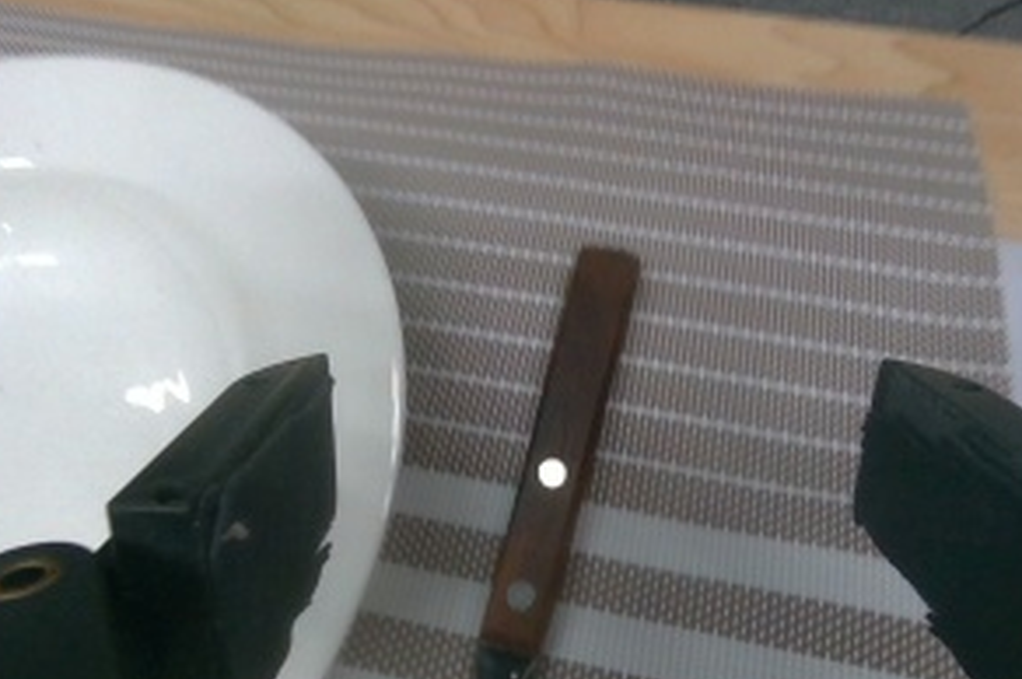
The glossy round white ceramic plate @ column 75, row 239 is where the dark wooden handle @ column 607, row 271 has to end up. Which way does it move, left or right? left
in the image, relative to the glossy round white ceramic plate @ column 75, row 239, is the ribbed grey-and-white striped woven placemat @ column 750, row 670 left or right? right
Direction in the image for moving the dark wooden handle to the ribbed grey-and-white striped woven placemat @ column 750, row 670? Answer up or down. down
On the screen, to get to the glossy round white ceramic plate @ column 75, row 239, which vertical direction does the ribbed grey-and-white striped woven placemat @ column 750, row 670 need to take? up
